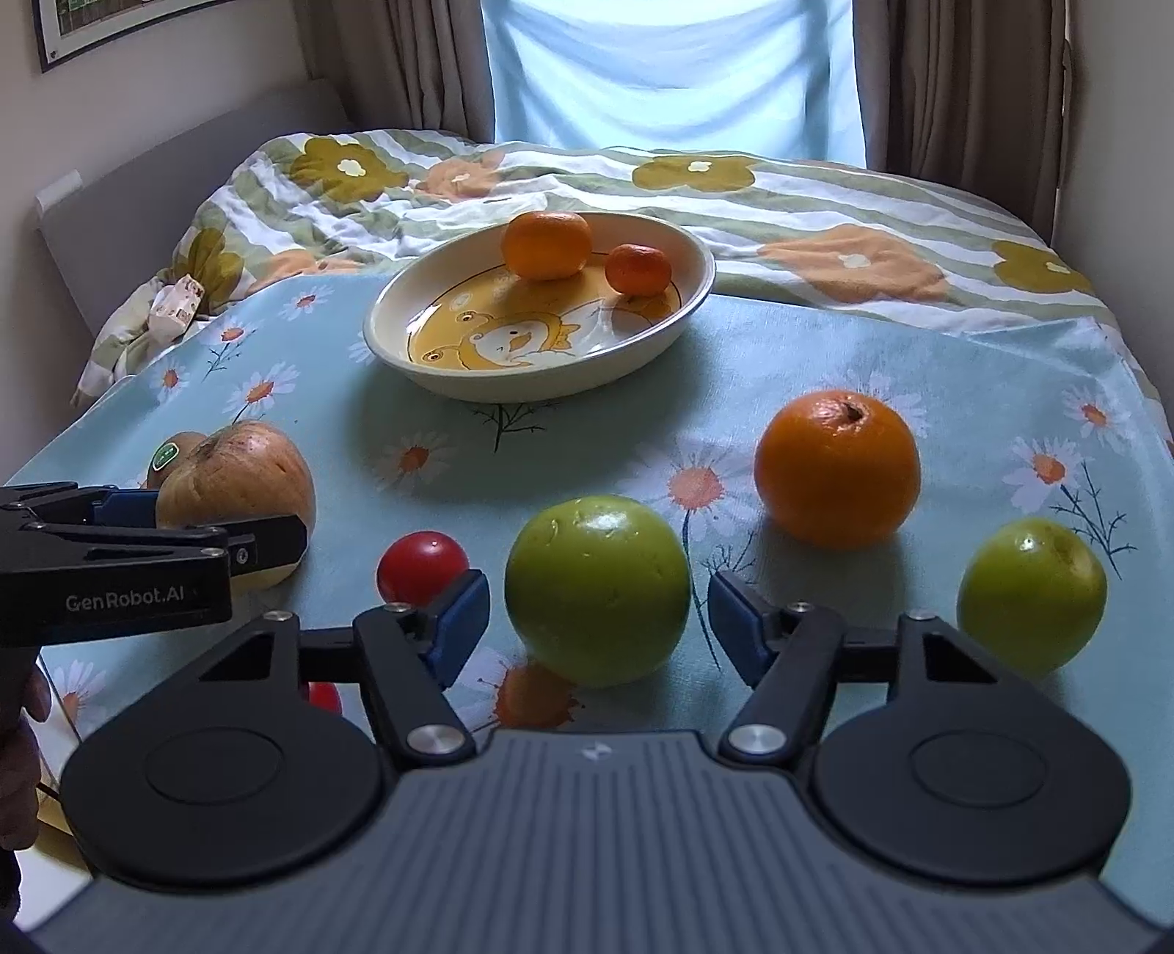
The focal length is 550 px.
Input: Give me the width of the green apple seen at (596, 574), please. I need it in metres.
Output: About 0.045m
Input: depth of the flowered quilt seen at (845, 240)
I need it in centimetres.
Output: About 75.1cm
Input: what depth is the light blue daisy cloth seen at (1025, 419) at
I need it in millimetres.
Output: About 217mm
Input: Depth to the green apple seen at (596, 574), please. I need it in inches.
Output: About 4.8in
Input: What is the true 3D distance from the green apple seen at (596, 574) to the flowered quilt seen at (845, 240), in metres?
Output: About 0.827m
